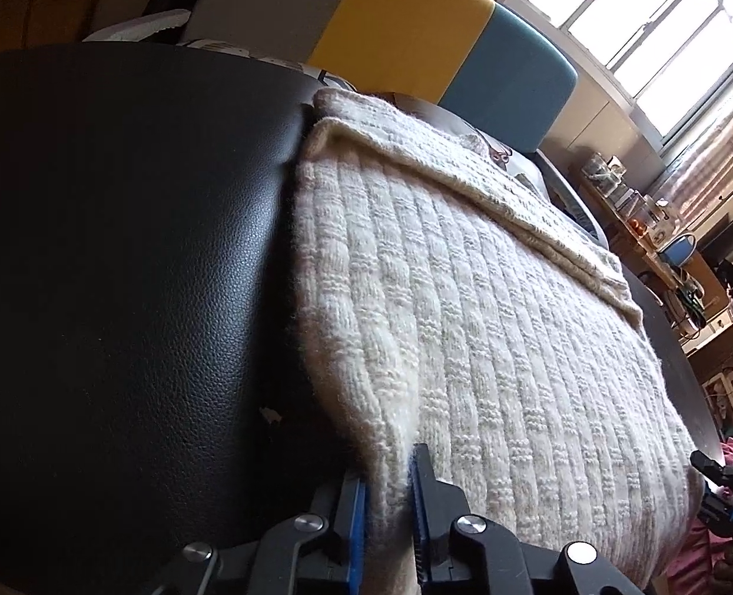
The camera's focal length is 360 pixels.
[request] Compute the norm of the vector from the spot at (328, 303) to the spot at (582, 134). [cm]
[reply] Roughly 165.3 centimeters
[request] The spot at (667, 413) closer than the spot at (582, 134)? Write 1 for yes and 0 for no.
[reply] 1
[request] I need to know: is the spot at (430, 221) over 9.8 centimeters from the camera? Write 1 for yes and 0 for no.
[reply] 1
